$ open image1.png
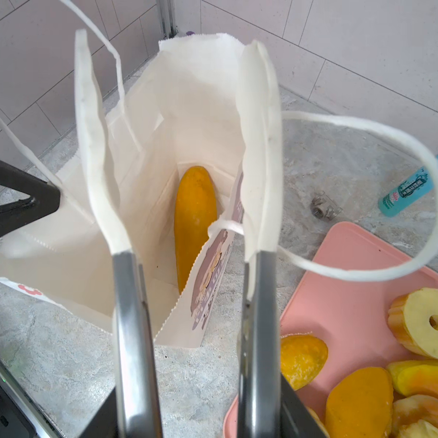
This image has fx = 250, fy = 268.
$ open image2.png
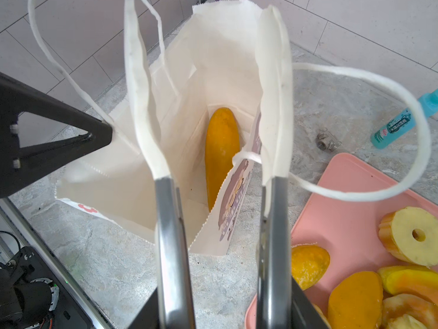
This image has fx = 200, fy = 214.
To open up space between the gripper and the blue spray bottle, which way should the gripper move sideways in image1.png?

Left

